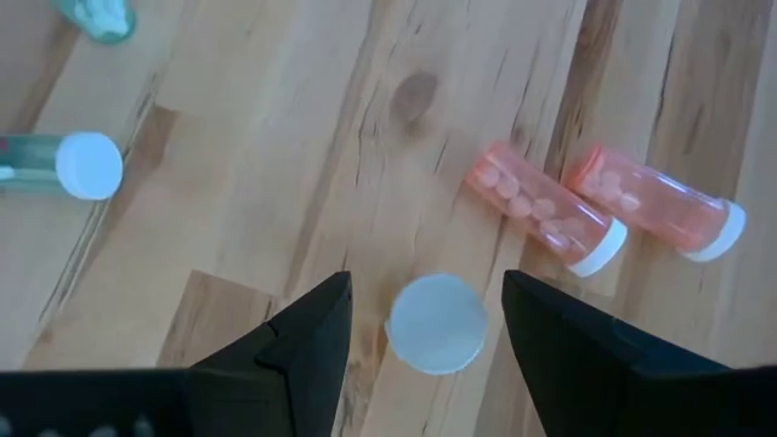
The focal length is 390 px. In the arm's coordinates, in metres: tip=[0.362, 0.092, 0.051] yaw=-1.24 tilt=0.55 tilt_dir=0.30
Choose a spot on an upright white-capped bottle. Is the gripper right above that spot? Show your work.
Upright white-capped bottle: at (438, 322)
Going straight down, the gripper lands at: (433, 285)
Gap right in the picture ≈ 0.001 m
Gap up in the picture ≈ -0.010 m
Picture right, in the arm's axes = (cos(yaw), sin(yaw)) = (cos(-1.24), sin(-1.24)) = (0.325, -0.946)
Picture up, in the arm's axes = (-sin(yaw), cos(yaw)) = (0.946, 0.325)
Move = gap right * picture right + gap up * picture up = 0.001 * (0.325, -0.946) + (-0.010) * (0.946, 0.325) = (-0.009, -0.004) m
Target = tip + move = (0.362, 0.092) + (-0.009, -0.004) = (0.353, 0.088) m
Distance to move = sqrt((-0.009)^2 + (-0.004)^2) = 0.010 m
Lined up (within 0.02 m)? 0.010 < 0.02, so yes
